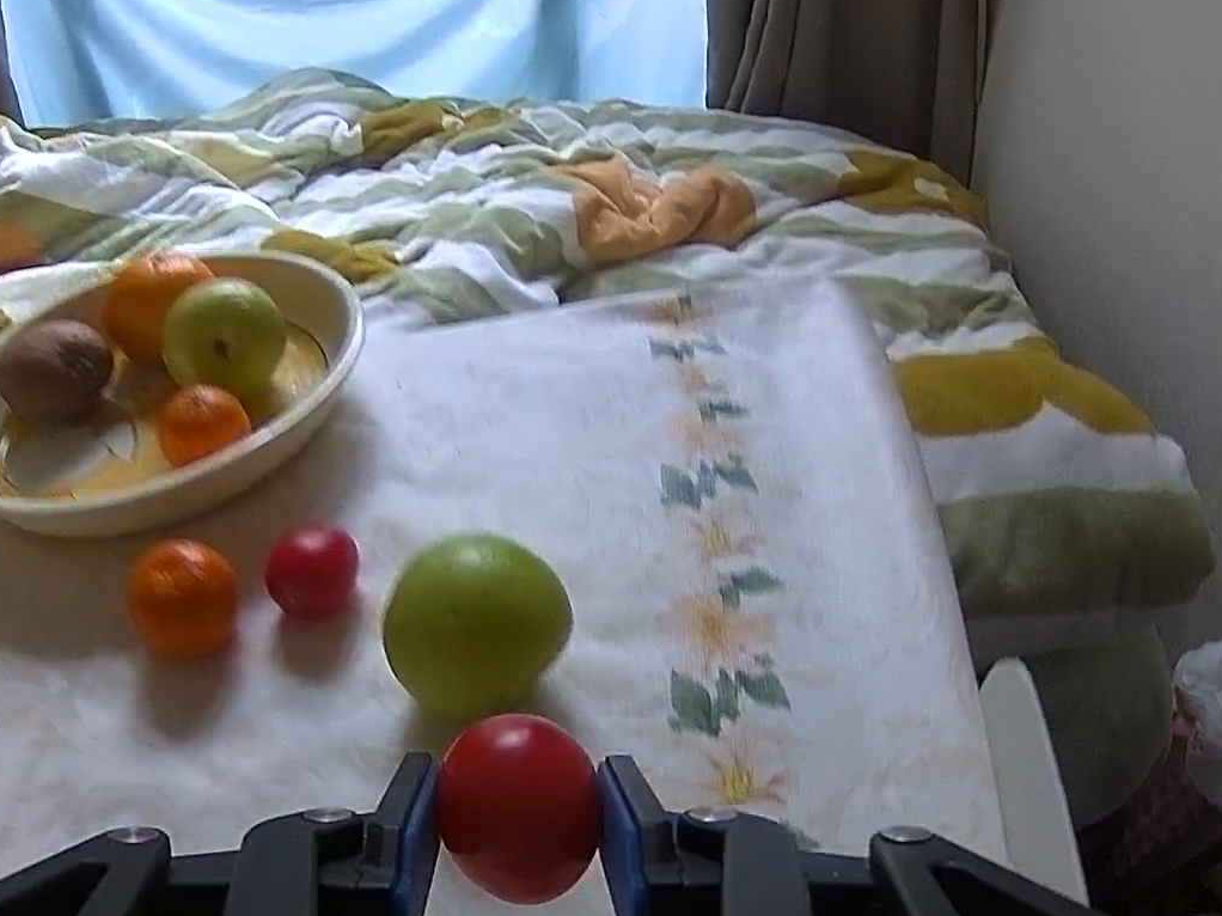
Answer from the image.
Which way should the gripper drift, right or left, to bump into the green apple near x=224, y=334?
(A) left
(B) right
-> (A)
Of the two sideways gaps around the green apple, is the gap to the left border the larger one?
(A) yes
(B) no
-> (B)
